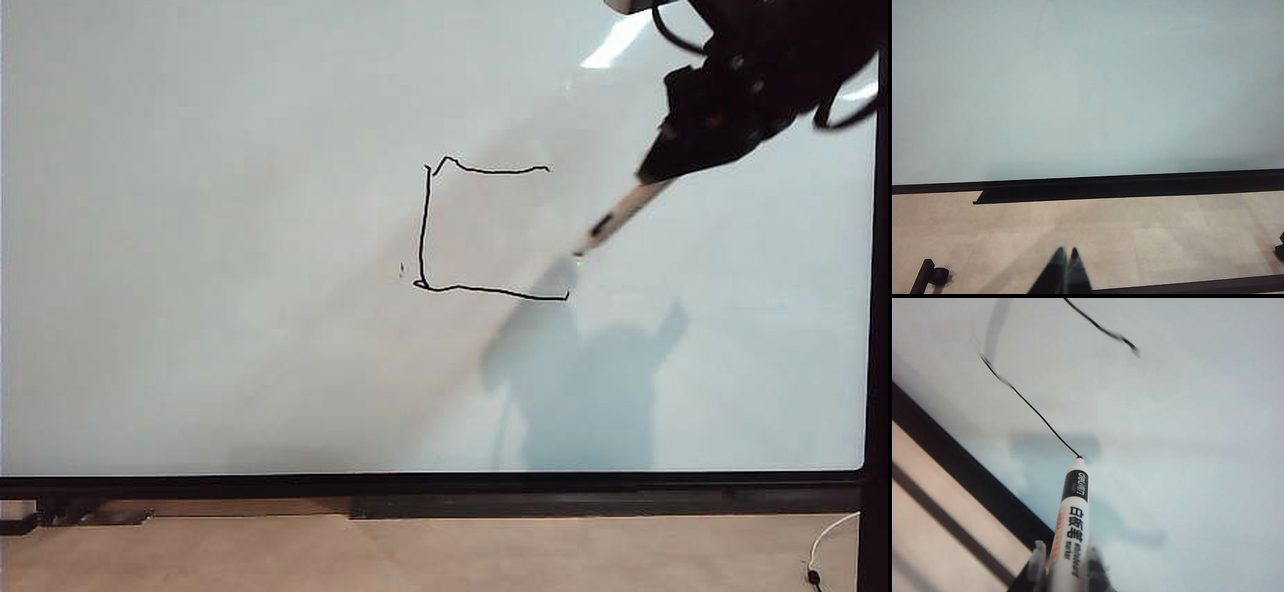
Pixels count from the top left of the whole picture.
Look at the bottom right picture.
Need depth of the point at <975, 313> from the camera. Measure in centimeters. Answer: The depth is 30.9 centimeters.
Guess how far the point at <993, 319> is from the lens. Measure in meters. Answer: It's 0.311 meters away.
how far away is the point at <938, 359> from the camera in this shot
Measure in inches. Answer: 12.1 inches or so.
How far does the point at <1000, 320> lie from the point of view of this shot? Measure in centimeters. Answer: The point at <1000, 320> sits about 31.2 centimeters away.
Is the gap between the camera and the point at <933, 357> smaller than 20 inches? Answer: Yes.
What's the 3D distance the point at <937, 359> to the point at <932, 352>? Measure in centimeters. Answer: Around 1.1 centimeters, point to point.
